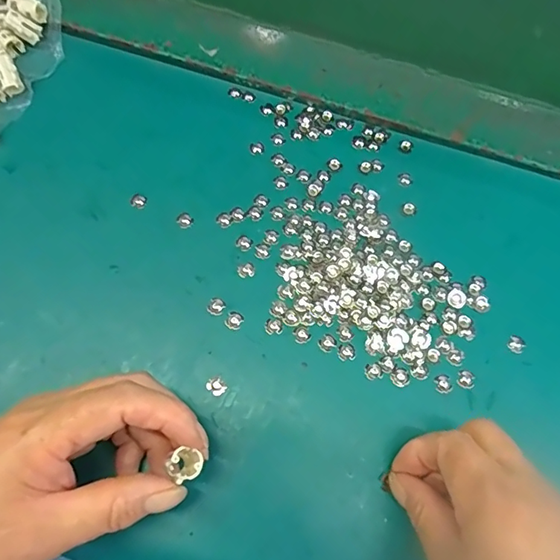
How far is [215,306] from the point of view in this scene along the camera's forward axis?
0.285 meters

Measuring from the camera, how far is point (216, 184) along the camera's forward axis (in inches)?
12.54

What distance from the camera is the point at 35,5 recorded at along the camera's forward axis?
0.334 meters

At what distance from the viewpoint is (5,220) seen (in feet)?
0.964

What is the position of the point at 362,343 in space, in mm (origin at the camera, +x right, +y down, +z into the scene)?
(49, 37, 282)

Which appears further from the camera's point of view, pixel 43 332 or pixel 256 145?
pixel 256 145

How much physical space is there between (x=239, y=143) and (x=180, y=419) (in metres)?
0.197

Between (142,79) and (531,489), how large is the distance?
0.331m

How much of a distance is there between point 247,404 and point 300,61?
0.789 feet

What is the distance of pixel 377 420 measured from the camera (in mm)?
269

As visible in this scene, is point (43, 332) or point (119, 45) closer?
point (43, 332)

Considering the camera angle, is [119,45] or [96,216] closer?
[96,216]

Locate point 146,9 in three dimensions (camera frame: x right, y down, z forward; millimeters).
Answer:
(-97, -197, 350)

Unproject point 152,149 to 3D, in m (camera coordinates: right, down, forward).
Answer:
(-0.086, -0.087, 0.323)

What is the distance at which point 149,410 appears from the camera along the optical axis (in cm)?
20.1

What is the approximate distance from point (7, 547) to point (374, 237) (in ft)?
0.793

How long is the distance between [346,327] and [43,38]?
29.7 centimetres

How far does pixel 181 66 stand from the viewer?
1.119 ft

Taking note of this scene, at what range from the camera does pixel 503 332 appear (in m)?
0.290

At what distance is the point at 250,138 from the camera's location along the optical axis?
1.084 ft

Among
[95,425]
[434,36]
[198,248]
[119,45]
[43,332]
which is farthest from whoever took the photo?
[434,36]

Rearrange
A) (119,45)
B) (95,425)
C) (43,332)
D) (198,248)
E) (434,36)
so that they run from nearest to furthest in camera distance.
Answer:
1. (95,425)
2. (43,332)
3. (198,248)
4. (119,45)
5. (434,36)

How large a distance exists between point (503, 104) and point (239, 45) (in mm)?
192
